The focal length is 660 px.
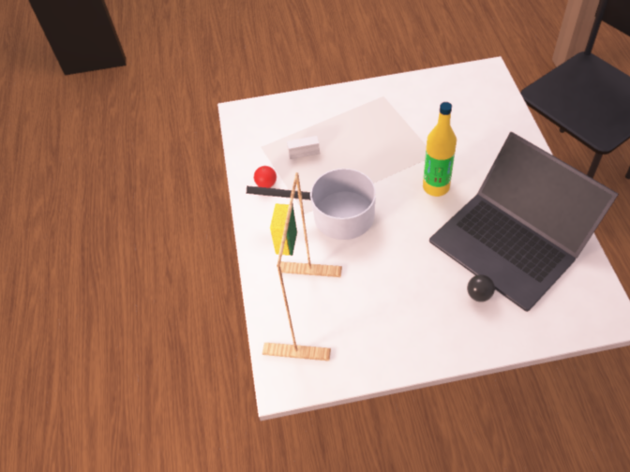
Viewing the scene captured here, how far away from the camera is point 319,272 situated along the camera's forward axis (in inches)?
66.24

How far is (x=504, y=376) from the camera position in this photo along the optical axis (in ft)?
8.00

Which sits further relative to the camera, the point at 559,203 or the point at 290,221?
the point at 559,203

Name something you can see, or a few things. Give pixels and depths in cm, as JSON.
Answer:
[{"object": "pot", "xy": [336, 201], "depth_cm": 182.2}, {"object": "bottle", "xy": [440, 154], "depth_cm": 167.9}, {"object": "ball", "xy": [480, 287], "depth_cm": 156.6}, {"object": "sponge", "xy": [279, 229], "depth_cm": 134.2}]

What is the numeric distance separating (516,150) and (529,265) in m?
0.30

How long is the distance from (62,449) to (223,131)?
1306mm

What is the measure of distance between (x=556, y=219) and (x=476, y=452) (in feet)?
3.30

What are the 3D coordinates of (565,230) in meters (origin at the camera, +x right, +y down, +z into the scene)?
(0.634, -0.013, 1.658)

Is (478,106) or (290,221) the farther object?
(478,106)

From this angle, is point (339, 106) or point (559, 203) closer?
point (559, 203)

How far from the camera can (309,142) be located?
6.239 feet

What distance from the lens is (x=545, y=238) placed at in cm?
169.5

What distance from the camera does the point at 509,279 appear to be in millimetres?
1631

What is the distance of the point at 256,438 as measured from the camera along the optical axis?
2.37 m

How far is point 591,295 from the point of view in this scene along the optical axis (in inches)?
63.09

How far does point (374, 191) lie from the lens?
1.72m

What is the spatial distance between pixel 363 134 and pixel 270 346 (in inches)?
28.91

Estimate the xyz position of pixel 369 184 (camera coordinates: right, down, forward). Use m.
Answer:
(0.145, -0.138, 1.753)
